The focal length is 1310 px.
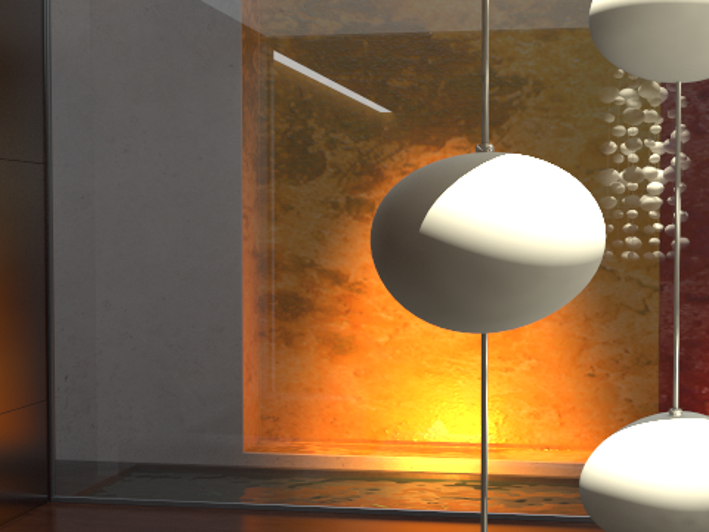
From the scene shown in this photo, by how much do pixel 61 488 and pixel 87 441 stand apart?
232 mm

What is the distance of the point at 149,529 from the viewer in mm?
4899

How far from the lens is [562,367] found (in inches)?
196

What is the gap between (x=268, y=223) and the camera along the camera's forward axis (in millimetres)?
5197

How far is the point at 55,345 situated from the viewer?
5388 millimetres

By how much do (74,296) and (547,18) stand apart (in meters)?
2.19

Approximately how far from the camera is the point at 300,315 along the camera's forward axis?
5180 millimetres

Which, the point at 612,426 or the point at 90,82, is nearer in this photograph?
the point at 612,426

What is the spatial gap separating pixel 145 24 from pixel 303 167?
34.2 inches

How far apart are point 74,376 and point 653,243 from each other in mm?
2378

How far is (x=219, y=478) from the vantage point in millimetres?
5267

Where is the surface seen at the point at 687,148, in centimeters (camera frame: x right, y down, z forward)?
(124, -44, 487)

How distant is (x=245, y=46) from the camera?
519cm

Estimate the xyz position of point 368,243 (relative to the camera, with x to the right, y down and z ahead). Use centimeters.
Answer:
(6, -9, 512)

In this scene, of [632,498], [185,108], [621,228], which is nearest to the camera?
[632,498]

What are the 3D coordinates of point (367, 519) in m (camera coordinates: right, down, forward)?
(0.05, 0.98, 5.05)

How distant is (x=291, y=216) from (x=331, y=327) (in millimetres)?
465

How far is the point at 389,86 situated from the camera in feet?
16.7

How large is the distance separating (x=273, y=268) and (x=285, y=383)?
0.46 meters

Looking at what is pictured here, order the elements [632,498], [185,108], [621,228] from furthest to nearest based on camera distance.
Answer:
[185,108] > [621,228] > [632,498]

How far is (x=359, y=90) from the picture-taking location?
5.11 metres

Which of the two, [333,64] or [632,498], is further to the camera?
[333,64]
